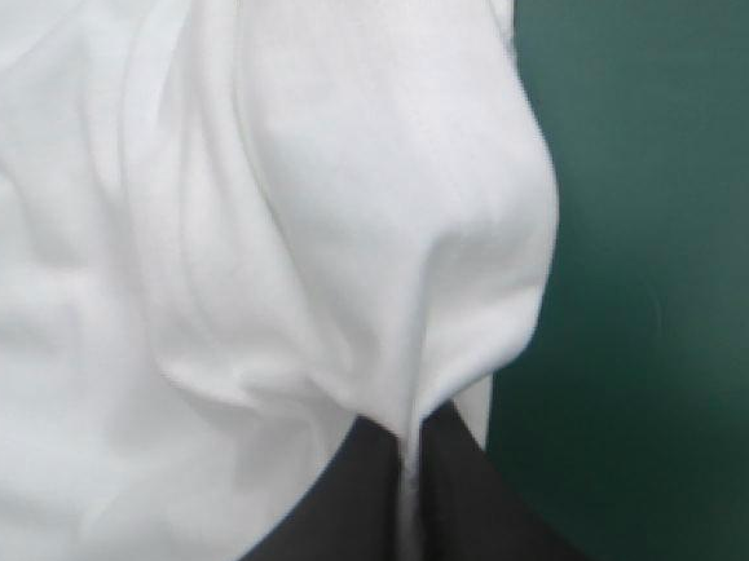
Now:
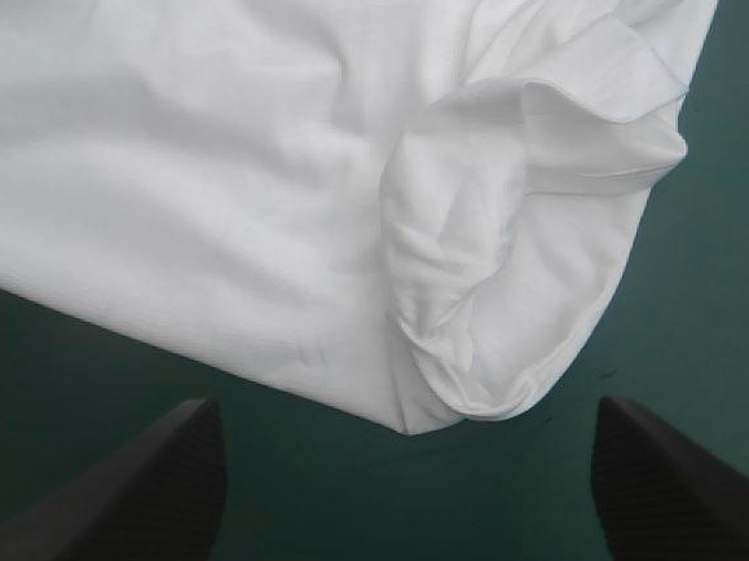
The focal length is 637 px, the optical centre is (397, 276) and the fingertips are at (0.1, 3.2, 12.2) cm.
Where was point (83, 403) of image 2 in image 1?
out of view
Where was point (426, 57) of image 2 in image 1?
[95, 140]
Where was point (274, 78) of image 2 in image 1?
out of view
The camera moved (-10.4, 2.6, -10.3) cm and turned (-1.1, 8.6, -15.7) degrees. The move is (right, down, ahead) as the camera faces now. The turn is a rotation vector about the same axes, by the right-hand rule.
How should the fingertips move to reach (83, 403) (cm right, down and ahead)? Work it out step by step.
In image 1: out of view, so can't triangulate
Depth by eye ~ 31.1 cm
Right of the camera ~ -15.1 cm
Down from the camera ~ 6.2 cm
Offset = (right, down, depth) - fingertips = (-15.1, 6.2, 31.1) - (0.1, 3.2, 12.2) = (-15.2, 3.0, 18.9) cm
Is that point where the fingertips would close? no
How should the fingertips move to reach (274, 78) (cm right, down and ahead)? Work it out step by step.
In image 1: out of view, so can't triangulate
Depth by eye ~ 28.1 cm
Right of the camera = (x - centre x) * depth / focal length = (274 - 397) * 28.1 / 637 = -5.4 cm
Down from the camera = (y - centre y) * depth / focal length = (78 - 276) * 28.1 / 637 = -8.7 cm
Offset = (right, down, depth) - fingertips = (-5.4, -8.7, 28.1) - (0.1, 3.2, 12.2) = (-5.5, -11.9, 15.9) cm
Is that point where the fingertips would close? no
